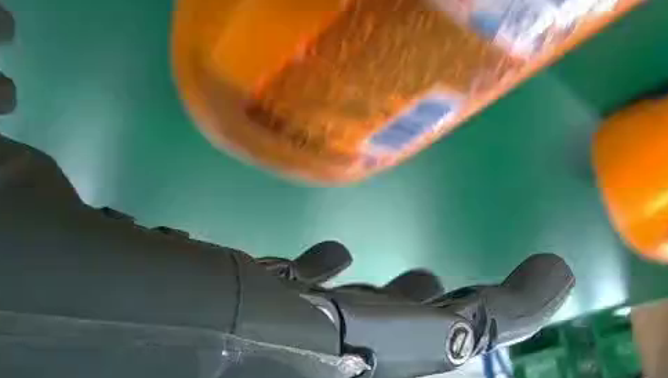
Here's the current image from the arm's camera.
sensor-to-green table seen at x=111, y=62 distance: 244 millimetres
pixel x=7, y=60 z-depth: 241 millimetres
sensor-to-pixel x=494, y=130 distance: 303 millimetres
